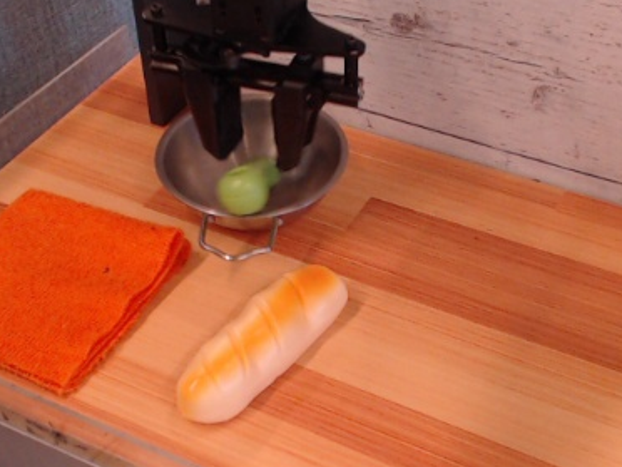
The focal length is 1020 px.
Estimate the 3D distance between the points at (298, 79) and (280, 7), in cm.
3.1
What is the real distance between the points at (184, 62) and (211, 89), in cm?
1.6
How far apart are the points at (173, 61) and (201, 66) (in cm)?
2.0
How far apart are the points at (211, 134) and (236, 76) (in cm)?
3.2
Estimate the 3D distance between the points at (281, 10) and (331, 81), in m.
0.037
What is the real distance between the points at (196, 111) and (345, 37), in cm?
7.9
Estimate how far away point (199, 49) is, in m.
0.455
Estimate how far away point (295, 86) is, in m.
0.444
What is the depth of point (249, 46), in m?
0.437
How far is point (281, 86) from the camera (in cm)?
44.7
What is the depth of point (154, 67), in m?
0.471
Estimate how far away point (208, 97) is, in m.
0.461
